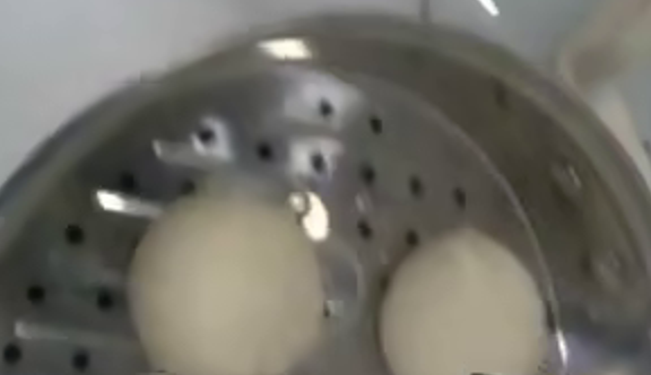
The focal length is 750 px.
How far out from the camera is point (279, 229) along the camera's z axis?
0.272 metres

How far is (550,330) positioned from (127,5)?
0.289m

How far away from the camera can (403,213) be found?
0.332 m

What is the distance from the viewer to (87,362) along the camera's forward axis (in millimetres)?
276

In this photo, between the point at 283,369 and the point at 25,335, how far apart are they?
0.095 metres

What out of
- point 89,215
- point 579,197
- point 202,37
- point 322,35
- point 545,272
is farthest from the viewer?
point 202,37

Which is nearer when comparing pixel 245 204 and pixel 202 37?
pixel 245 204

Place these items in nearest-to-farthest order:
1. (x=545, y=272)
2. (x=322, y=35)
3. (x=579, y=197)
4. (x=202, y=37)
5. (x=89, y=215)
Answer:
(x=322, y=35) < (x=89, y=215) < (x=579, y=197) < (x=545, y=272) < (x=202, y=37)

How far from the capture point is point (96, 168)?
275 mm

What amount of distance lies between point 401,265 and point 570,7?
33.1 centimetres

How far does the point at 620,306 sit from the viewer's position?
0.321 m

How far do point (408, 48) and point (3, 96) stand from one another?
24.5cm

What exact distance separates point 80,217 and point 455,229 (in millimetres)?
161

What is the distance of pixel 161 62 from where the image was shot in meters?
0.437

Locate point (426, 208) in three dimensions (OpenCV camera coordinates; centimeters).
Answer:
(4.4, 1.0, 33.6)

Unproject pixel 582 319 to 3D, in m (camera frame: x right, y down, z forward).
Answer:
(0.114, 0.059, 0.336)

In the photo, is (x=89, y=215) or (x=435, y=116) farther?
(x=435, y=116)

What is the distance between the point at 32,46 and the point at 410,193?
22.6 centimetres

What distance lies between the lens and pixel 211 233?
26.2cm

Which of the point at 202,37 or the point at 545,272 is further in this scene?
the point at 202,37

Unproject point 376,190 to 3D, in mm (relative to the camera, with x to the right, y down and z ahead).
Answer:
(22, 2, 327)

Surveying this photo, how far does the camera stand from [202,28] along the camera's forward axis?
1.472 feet

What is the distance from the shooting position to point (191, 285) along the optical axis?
0.256 meters
